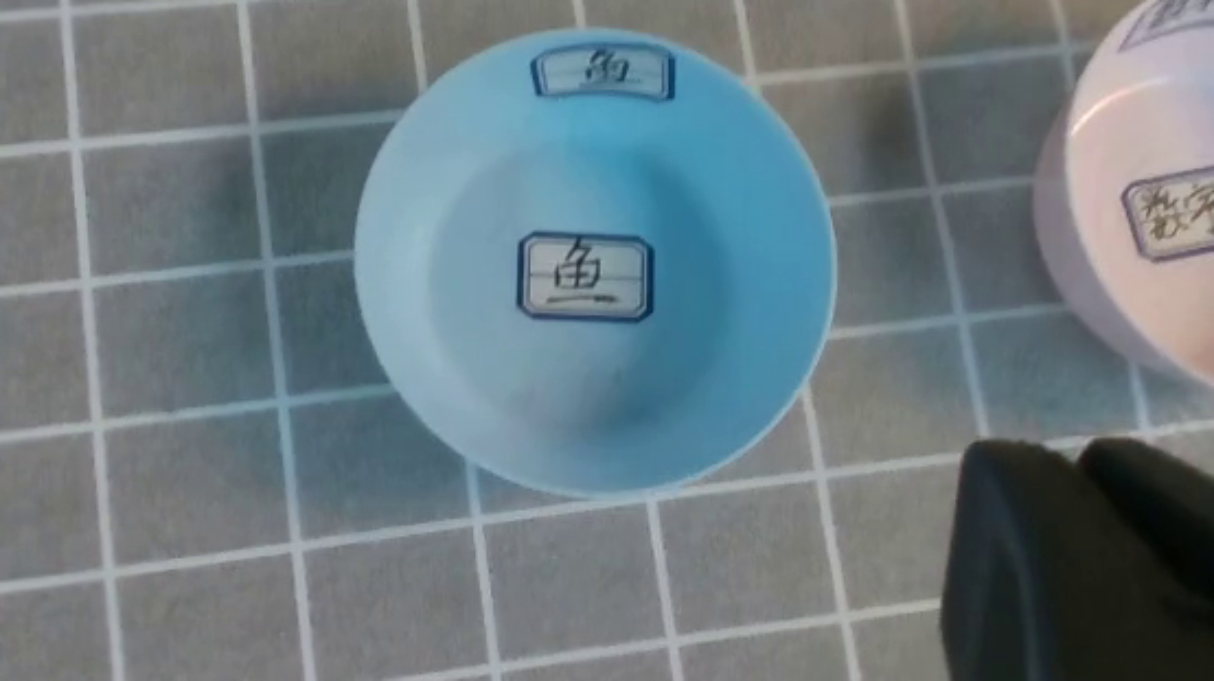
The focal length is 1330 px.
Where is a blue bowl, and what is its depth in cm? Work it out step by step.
Pixel: (594, 263)
Edge pixels: (356, 262), (833, 262)
Apparent size = 833 - 356 = 477 px
Actual size: about 13.3 cm
Distance = focal length * actual size / apparent size = 1330 * 13.3 / 477 = 37.1 cm
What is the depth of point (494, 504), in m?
0.38
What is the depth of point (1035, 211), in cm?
41.6
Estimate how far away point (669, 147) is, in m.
0.40
